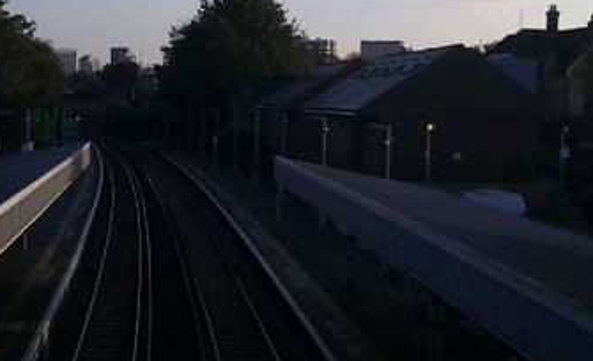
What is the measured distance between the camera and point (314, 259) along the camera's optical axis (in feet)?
95.4

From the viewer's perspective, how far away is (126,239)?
3359 centimetres

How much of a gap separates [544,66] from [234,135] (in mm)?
22827

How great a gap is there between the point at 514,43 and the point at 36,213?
59.2 metres

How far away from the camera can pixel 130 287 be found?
81.9ft

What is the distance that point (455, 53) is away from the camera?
4632 cm

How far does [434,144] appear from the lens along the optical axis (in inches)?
1783

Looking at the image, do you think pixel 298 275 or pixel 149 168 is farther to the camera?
pixel 149 168

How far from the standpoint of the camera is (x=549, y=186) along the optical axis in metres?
45.7

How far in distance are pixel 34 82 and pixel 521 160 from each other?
103 feet

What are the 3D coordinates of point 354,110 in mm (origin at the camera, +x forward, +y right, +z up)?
(45515, 2568, 3084)

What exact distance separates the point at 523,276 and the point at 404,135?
31624 mm

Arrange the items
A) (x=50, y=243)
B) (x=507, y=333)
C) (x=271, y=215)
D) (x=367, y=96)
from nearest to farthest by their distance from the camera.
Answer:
(x=507, y=333) → (x=50, y=243) → (x=271, y=215) → (x=367, y=96)

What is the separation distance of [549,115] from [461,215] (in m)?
42.3

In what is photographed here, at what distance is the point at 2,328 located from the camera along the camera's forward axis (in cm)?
1964

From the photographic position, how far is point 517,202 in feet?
118

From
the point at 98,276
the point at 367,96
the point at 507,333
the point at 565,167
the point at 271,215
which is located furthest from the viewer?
the point at 565,167

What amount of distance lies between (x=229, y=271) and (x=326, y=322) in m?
7.22

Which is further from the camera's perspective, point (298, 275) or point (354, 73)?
point (354, 73)

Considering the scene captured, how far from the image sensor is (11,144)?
5867 centimetres

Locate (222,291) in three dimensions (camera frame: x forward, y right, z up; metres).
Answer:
(24.61, -1.78, -2.64)

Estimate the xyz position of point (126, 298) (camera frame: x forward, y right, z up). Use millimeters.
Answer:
(23571, -3895, -2697)

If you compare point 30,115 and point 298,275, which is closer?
point 298,275
